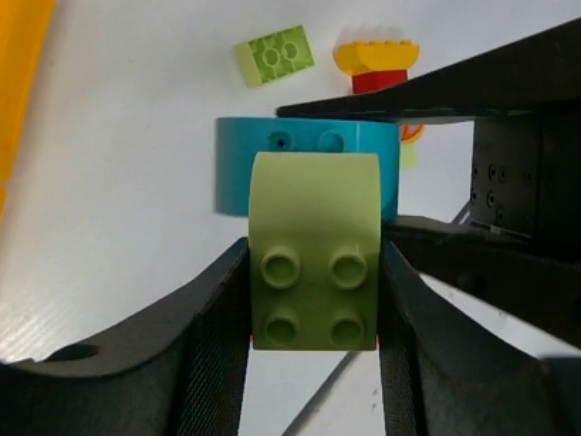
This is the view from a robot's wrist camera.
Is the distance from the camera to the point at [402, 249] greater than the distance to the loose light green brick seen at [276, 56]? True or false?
False
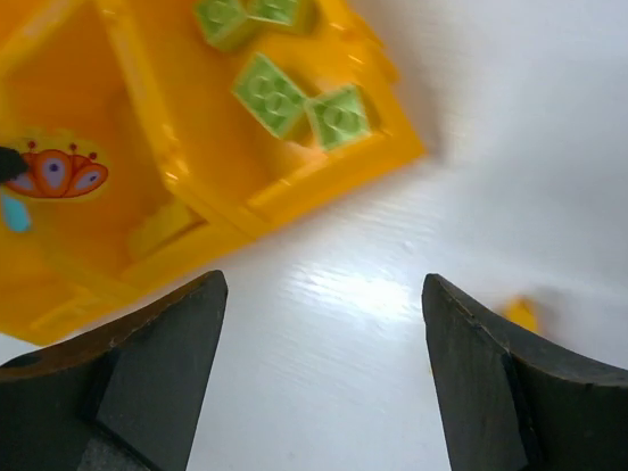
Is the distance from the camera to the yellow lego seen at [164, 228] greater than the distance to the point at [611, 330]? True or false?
True
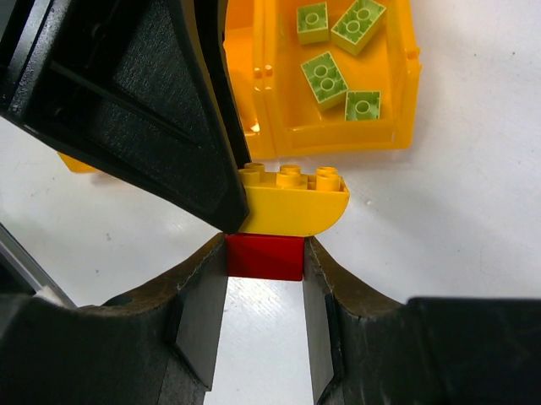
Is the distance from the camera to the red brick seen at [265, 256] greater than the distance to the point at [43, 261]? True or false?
False
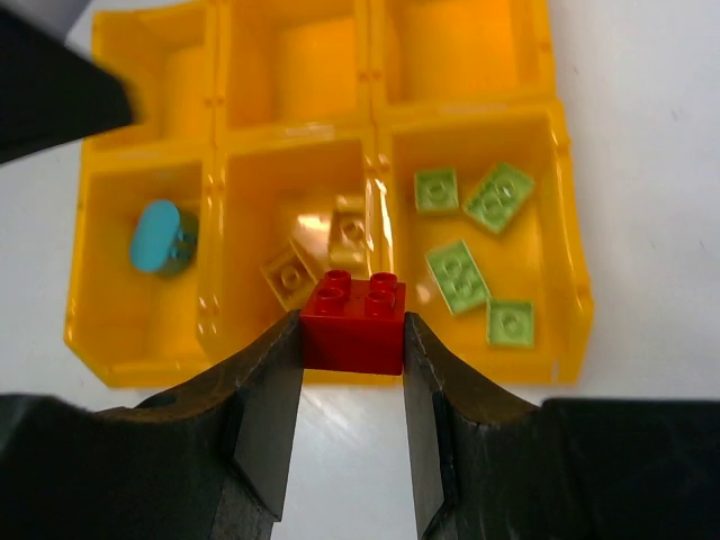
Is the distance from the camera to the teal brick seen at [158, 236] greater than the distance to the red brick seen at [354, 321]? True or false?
True
